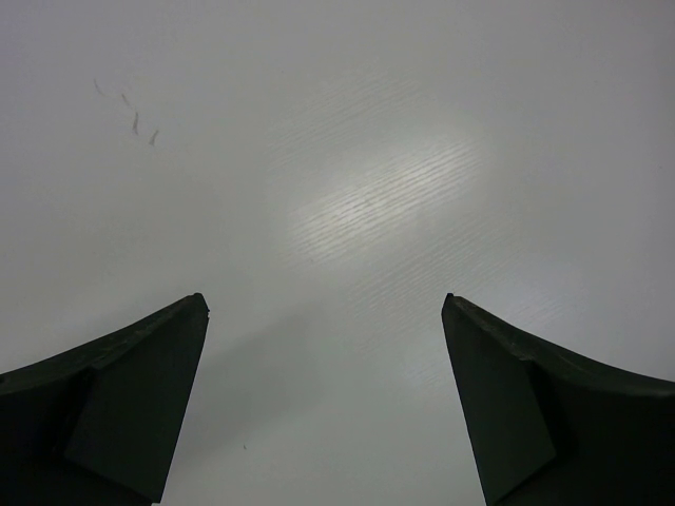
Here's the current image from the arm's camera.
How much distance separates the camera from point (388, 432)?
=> 35.5 centimeters.
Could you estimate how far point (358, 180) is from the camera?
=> 35.6 centimeters.
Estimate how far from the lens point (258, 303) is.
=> 33.9 centimeters.
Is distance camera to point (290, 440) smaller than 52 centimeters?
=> Yes.
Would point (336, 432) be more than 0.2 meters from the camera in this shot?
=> Yes.
